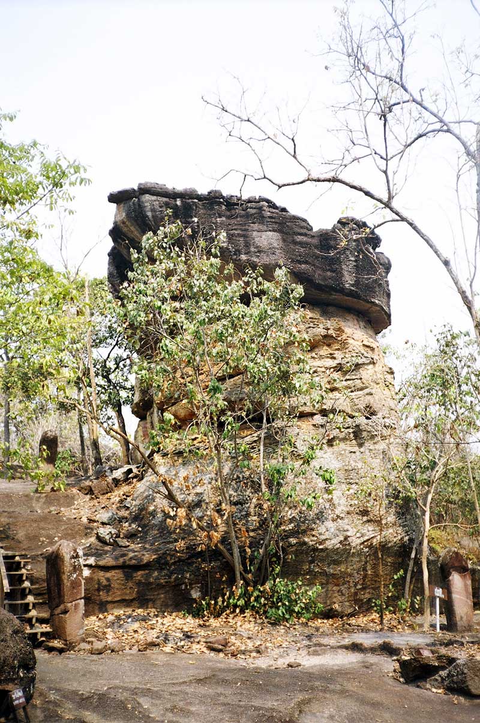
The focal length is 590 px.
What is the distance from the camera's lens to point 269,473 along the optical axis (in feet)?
42.1

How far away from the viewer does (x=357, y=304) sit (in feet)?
63.7

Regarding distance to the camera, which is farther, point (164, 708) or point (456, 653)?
point (456, 653)

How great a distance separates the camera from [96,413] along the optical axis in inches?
897

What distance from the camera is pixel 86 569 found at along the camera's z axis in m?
12.6

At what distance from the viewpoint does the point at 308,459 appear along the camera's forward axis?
1254cm

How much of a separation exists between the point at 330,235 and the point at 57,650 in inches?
564

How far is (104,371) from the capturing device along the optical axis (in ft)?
78.3

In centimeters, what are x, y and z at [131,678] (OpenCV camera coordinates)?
(-149, 437, 807)

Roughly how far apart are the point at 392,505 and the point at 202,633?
20.5 ft

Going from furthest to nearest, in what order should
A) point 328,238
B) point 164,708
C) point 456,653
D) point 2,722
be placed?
point 328,238 > point 456,653 > point 164,708 > point 2,722

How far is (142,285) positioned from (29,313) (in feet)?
11.5

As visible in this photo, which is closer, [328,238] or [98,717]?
[98,717]

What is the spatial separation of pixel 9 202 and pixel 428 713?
410 inches

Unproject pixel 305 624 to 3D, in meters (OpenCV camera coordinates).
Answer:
(1.39, 5.63, 12.55)

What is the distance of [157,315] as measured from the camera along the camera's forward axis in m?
13.1

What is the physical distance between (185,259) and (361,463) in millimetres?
7143

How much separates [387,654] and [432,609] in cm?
610

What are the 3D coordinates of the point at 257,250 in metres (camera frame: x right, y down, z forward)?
(0.55, -3.47, 18.30)

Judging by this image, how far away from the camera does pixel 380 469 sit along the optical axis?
1520cm

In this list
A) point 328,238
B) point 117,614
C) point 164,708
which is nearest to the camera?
point 164,708

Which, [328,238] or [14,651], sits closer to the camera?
[14,651]

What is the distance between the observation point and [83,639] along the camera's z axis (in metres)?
10.1
